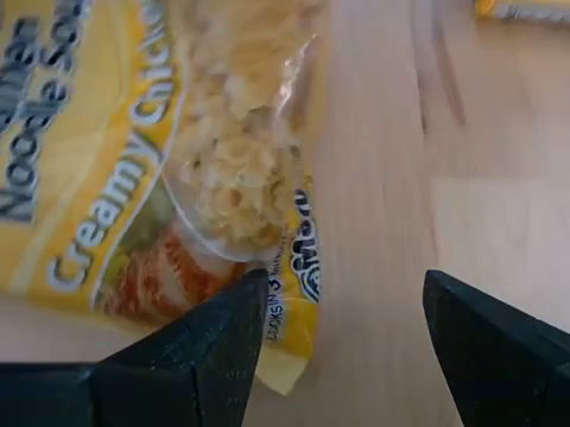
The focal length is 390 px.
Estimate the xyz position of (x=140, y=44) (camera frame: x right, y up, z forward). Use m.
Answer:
(-0.039, 0.046, 0.107)

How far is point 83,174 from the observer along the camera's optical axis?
0.344ft

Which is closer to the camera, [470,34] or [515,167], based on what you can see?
[515,167]

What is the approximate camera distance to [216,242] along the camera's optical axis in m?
0.107

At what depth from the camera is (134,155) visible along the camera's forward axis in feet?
0.349

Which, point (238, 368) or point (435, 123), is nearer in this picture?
point (238, 368)

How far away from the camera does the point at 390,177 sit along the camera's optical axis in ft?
0.467

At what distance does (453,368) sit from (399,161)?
0.082m

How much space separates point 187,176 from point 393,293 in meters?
0.075

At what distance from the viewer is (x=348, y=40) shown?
0.551 feet

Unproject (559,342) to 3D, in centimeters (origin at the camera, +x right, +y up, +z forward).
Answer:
(4.6, -2.2, 6.1)

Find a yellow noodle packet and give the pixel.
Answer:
(102, 154)

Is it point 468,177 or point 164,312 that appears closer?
point 164,312

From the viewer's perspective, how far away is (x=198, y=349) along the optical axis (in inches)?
2.50

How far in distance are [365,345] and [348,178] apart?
0.059 meters

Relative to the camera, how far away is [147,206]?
0.107 metres

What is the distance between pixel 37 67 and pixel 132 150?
0.103 ft

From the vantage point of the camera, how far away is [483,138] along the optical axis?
5.86 inches
